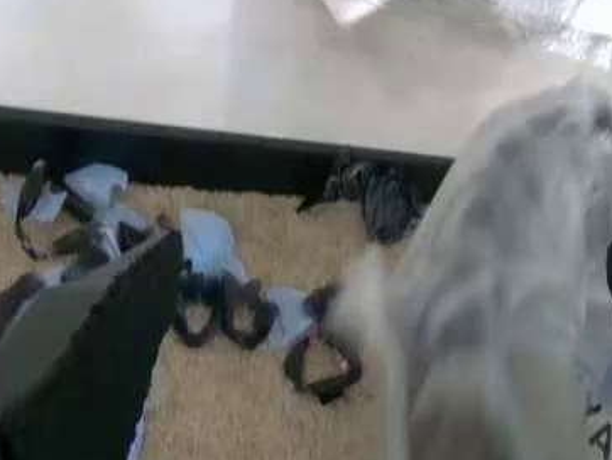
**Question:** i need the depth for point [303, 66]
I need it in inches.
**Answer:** 19.2 in.

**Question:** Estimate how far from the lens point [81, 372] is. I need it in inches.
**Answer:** 3.5 in.

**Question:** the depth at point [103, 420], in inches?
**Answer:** 3.7 in.

